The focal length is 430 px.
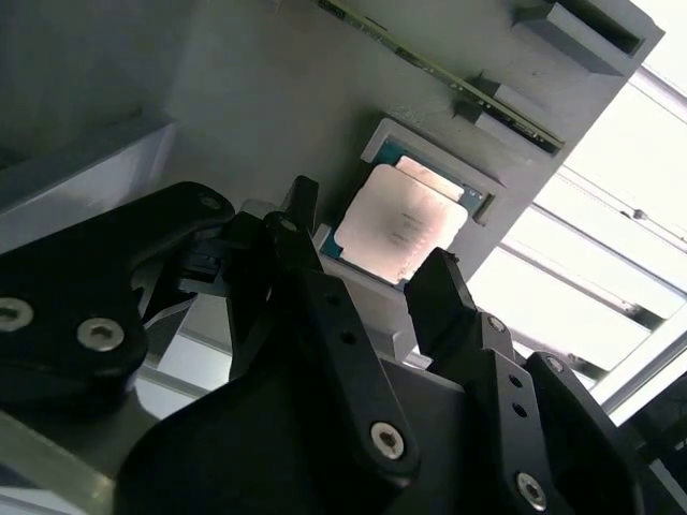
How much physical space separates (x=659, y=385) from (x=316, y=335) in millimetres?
248

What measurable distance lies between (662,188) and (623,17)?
89mm

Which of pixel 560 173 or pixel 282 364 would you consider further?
pixel 560 173

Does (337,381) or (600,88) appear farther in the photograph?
(600,88)

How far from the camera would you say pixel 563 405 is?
0.327 ft

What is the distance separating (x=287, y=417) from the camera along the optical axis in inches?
2.69

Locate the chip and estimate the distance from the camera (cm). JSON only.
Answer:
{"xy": [365, 252], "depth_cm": 17.4}

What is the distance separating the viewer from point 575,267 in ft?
0.662

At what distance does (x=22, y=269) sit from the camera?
0.214 ft

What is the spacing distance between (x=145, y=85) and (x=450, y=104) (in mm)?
115

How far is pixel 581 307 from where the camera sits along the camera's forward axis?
21.2 centimetres

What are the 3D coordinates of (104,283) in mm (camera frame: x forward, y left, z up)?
(70, 39, -5)

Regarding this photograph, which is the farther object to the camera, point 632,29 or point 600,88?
point 600,88

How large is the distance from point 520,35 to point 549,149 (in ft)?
0.141

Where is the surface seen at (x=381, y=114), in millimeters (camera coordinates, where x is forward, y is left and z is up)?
(163, -15, 54)

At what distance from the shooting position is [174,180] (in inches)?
6.90

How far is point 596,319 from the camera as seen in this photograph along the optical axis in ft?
0.704

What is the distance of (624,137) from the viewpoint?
0.569 feet
